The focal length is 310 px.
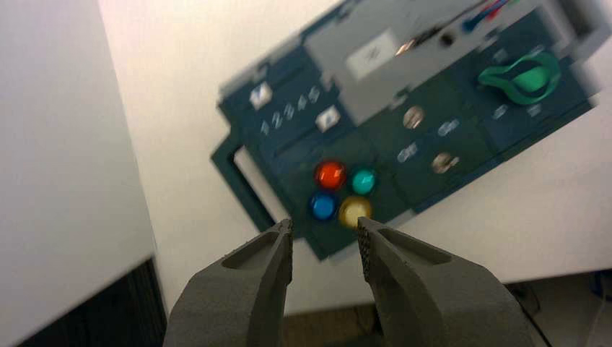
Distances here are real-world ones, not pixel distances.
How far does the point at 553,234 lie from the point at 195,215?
1.527 feet

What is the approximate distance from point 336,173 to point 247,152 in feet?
0.307

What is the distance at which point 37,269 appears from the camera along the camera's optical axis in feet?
0.896

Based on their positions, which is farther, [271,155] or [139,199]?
[139,199]

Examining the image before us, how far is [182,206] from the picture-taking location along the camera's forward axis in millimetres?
422

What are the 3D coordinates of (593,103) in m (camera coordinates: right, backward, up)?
(0.274, -0.295, 0.069)

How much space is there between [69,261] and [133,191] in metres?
0.121

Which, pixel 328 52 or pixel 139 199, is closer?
pixel 328 52

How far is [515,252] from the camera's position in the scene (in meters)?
0.400

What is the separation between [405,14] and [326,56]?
0.085m

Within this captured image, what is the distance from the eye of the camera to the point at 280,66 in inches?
12.26

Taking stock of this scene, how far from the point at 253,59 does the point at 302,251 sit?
0.256 metres

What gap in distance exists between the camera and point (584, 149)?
14.96 inches

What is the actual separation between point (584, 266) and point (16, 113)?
2.122 ft

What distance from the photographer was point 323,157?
1.045 feet

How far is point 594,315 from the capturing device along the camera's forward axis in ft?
1.825

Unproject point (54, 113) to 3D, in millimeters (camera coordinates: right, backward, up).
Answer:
(-251, -310, 63)

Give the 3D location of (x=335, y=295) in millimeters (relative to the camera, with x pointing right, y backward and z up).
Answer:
(41, -423, -161)

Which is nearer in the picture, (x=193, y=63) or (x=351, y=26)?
(x=351, y=26)

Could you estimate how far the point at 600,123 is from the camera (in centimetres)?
37.6

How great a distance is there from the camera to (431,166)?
0.312m
